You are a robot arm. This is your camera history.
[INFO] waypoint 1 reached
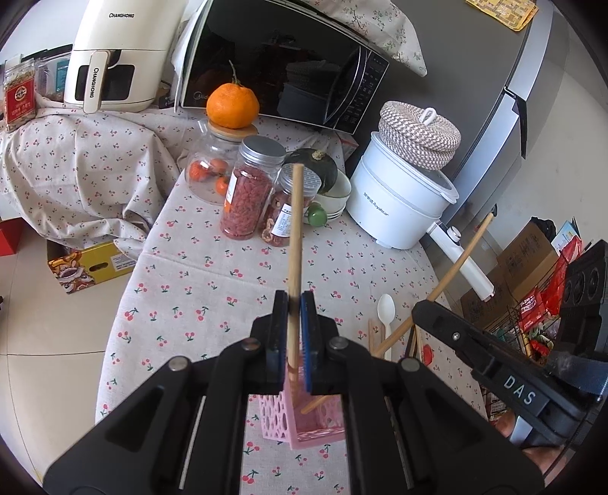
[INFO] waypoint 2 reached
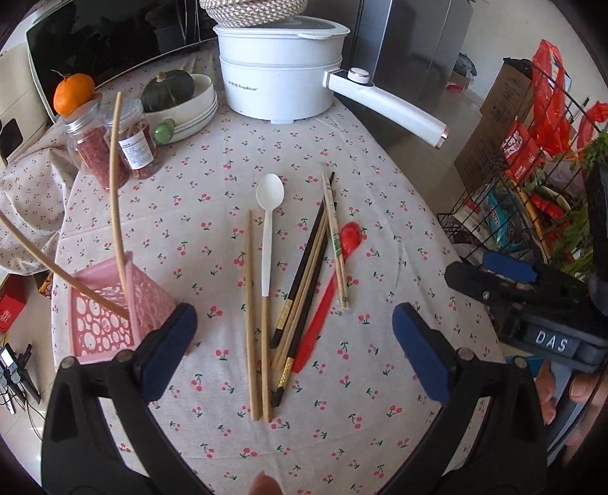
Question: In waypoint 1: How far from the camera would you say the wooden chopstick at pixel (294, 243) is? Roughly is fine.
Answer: 0.14 metres

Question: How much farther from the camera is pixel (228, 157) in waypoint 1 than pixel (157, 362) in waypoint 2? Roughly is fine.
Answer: 0.27 metres

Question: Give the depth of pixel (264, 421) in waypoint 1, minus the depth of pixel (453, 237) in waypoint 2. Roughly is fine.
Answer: -0.23 metres

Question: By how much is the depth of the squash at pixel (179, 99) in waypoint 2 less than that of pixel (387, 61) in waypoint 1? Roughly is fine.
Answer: 0.13 metres

